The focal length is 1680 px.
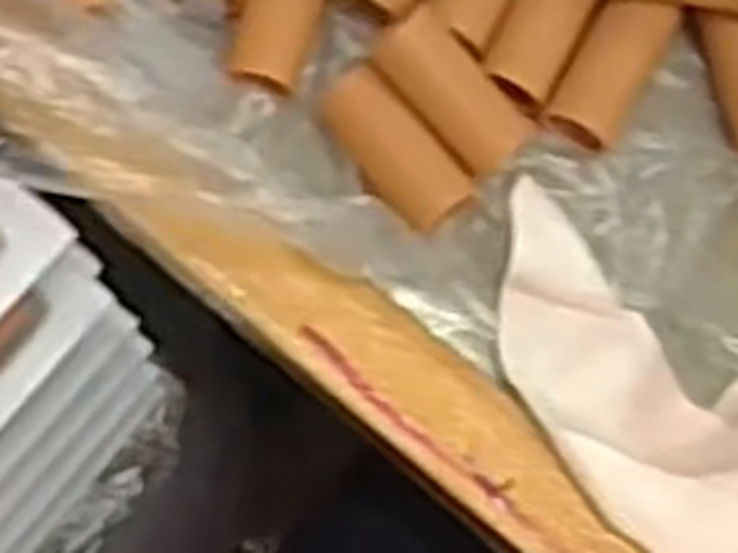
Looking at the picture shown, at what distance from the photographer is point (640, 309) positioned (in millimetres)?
449

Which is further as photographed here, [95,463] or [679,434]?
[95,463]

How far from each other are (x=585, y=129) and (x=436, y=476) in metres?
0.101

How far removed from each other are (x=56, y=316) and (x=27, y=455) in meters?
0.203

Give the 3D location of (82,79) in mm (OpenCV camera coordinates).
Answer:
(-68, -47, 398)

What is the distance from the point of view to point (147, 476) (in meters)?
0.659

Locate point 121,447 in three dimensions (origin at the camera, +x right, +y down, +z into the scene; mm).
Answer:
(-95, 65, 649)

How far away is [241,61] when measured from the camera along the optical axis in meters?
0.443

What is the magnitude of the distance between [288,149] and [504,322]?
7.4 cm

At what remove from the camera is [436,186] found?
0.436 metres

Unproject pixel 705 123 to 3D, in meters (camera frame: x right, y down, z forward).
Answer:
(0.093, -0.042, 0.463)

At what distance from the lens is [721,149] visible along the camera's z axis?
0.460 m

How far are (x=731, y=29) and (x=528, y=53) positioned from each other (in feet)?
0.185

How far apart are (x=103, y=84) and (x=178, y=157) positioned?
2.5 centimetres

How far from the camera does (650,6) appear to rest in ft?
1.476

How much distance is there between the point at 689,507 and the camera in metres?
0.403

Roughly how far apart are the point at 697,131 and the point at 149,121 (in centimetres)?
15.7

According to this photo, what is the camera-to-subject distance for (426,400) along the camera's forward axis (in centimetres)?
42.3

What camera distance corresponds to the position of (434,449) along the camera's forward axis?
0.420m
